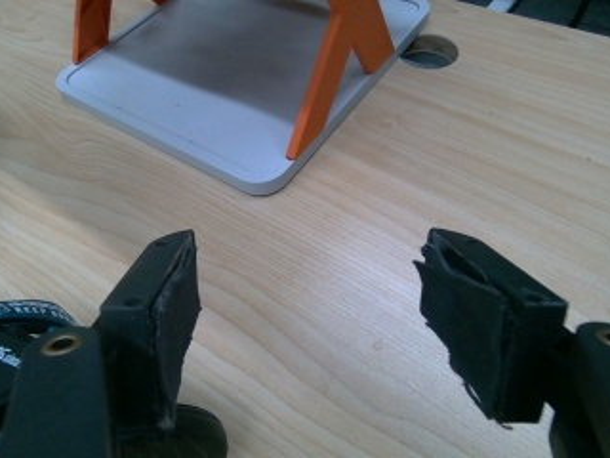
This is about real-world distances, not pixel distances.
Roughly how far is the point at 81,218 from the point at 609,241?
0.330m

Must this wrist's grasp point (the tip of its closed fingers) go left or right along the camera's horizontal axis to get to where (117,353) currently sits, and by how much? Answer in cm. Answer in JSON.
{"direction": "left", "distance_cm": 3.3}

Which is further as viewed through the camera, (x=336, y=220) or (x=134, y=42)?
(x=134, y=42)

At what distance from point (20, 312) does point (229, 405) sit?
107 mm

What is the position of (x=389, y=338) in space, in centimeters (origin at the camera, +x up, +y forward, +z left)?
(-5.8, 22.3, -4.4)

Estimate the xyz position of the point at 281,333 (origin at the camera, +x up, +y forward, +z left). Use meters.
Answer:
(-0.057, 0.226, 0.013)

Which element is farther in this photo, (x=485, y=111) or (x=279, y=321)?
(x=485, y=111)

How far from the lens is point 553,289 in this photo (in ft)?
0.772

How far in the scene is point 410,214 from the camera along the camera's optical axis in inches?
10.47

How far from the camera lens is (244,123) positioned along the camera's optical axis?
303mm

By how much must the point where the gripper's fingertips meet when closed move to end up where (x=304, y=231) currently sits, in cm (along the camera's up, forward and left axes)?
(0.5, 14.9, 0.2)

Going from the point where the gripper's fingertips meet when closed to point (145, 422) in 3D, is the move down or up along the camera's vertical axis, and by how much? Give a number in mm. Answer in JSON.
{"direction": "down", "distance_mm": 28}

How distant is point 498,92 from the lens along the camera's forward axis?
0.326 meters

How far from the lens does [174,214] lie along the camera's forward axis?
27.3 centimetres

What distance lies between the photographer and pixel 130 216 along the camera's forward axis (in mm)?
274

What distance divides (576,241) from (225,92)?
0.852ft

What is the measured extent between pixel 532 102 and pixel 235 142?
22.2cm

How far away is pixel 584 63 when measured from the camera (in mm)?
339

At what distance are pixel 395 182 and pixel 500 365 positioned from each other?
0.701 feet

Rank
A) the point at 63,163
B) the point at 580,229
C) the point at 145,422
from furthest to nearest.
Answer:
1. the point at 63,163
2. the point at 580,229
3. the point at 145,422

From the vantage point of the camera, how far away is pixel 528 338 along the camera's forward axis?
73 millimetres

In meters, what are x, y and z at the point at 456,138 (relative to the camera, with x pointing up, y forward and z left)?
(0.064, 0.301, -0.107)

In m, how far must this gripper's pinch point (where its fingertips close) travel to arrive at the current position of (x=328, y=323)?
0.124

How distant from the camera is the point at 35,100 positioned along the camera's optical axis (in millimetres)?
350

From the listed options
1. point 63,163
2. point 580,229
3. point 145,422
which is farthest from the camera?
point 63,163

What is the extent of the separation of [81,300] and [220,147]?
5.31 inches

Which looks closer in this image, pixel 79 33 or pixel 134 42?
pixel 79 33
